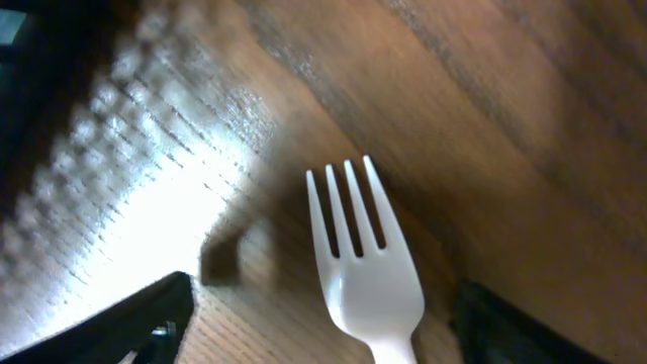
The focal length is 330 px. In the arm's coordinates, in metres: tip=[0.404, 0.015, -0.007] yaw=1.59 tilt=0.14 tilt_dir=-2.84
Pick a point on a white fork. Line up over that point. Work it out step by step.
White fork: at (361, 268)
Going straight down, the gripper lands at: (320, 292)
Error right in the image ≈ 0.012 m
Error up in the image ≈ 0.009 m
Image right, in the arm's axes = (cos(yaw), sin(yaw)) = (cos(1.59), sin(1.59)) = (-0.019, 1.000)
Image up, in the arm's axes = (-sin(yaw), cos(yaw)) = (-1.000, -0.019)
Move = error right × image right + error up × image up = 0.012 × (-0.019, 1.000) + 0.009 × (-1.000, -0.019) = (-0.009, 0.012) m
Target = tip + move = (0.404, 0.015) + (-0.009, 0.012) = (0.395, 0.027) m
Length of the move = √((-0.009)² + 0.012²) = 0.015 m
Already lined up (within 0.02 m)? 0.015 < 0.02, so yes
